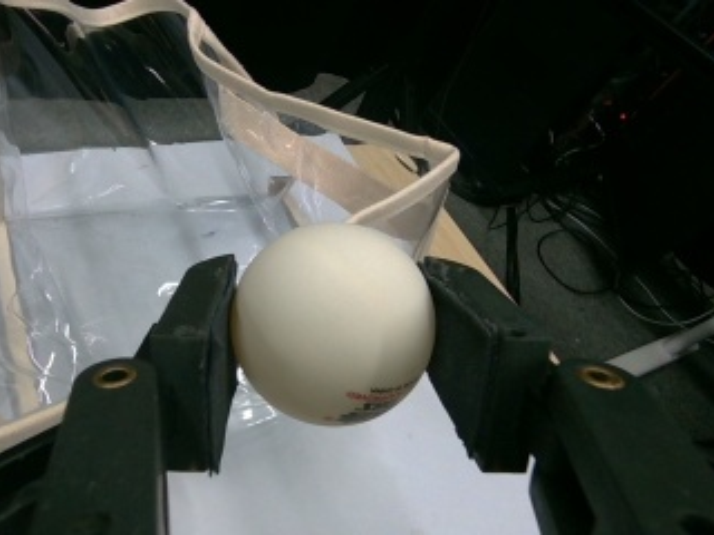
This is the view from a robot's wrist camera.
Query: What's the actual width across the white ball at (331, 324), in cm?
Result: Somewhere near 3.7 cm.
